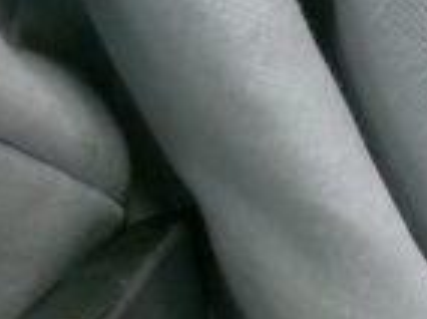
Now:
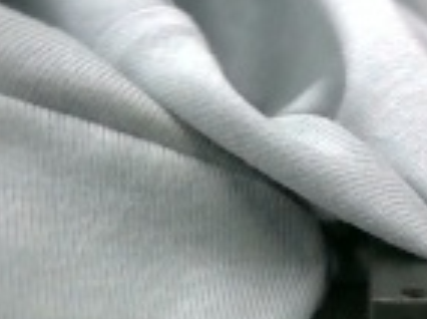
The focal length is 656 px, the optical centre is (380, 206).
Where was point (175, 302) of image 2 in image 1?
out of view
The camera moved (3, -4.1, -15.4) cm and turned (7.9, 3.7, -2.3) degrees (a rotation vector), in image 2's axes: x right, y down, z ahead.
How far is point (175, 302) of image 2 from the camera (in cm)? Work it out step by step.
Match in image 1: out of view, so can't triangulate
Depth by eye: about 8.7 cm
